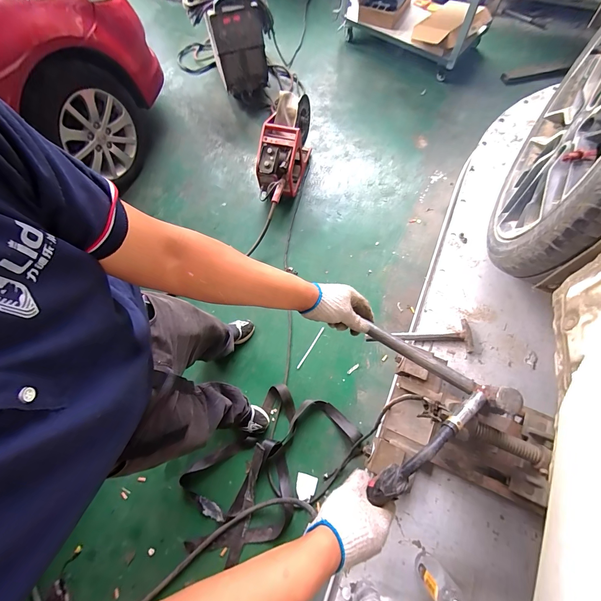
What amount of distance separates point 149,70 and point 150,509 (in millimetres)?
2301

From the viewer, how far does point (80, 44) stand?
139.5cm

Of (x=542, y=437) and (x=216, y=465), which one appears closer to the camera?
(x=542, y=437)

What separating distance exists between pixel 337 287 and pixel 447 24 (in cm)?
228.6

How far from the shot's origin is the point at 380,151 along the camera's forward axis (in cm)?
184.9

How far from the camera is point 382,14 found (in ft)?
6.342

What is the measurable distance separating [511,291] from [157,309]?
3.255 feet

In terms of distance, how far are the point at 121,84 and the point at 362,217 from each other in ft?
4.934

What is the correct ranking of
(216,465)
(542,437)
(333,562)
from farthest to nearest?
(216,465), (542,437), (333,562)

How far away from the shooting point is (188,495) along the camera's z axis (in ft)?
3.878

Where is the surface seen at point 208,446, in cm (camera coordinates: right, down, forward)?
(-39.2, 61.9, 123.9)

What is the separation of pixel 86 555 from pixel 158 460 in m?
0.973

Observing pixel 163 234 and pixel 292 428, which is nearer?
pixel 163 234

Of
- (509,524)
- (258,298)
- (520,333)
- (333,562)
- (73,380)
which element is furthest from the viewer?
(520,333)

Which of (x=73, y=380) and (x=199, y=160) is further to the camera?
(x=199, y=160)

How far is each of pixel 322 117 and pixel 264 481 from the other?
2.123 metres

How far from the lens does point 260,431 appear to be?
49.94 inches

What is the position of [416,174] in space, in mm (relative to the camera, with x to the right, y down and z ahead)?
(680, -734, 1709)

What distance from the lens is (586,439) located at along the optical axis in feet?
1.358

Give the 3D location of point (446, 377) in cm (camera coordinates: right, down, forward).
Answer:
(26.9, 14.2, 53.6)

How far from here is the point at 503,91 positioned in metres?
1.887

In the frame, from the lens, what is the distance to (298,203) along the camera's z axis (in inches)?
67.69

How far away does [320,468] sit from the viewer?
120.0cm
